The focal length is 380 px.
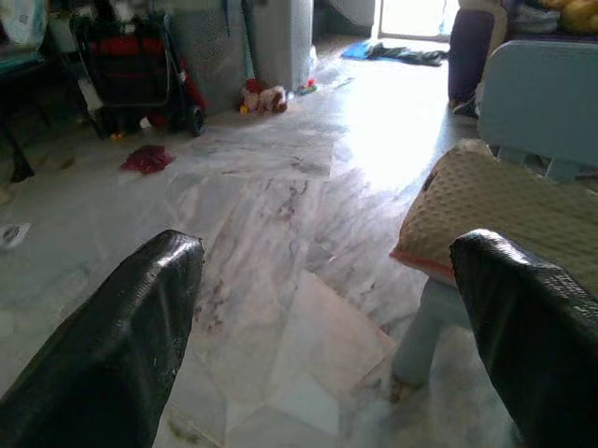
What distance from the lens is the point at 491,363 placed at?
85 millimetres

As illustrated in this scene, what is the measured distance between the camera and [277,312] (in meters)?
1.027

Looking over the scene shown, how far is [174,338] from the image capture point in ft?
0.269

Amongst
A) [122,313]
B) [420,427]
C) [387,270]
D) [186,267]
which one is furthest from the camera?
[387,270]

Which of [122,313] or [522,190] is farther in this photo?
[522,190]

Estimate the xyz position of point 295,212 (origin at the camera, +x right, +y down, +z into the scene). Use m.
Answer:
(-0.017, -0.027, 1.345)

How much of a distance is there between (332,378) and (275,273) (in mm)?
354

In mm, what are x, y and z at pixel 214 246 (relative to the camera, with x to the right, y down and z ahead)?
(-276, 86, 1226)

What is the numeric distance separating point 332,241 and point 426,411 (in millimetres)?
555

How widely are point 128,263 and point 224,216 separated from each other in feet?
4.208

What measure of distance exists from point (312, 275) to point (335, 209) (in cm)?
31.4

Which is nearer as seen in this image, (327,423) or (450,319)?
(450,319)

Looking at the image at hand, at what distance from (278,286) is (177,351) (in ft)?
3.355

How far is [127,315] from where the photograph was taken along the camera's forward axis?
0.064 m

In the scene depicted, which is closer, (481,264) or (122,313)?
(122,313)

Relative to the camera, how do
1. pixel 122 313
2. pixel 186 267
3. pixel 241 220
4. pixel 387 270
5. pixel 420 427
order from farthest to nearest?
pixel 241 220 → pixel 387 270 → pixel 420 427 → pixel 186 267 → pixel 122 313

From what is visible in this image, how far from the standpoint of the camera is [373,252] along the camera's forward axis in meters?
1.181

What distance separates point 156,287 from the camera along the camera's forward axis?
73mm

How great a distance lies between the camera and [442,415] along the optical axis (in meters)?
0.824

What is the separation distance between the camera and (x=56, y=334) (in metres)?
0.062

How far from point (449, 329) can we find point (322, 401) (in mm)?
372

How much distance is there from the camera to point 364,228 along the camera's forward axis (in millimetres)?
1268

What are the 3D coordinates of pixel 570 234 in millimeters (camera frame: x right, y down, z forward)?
(431, 23, 610)
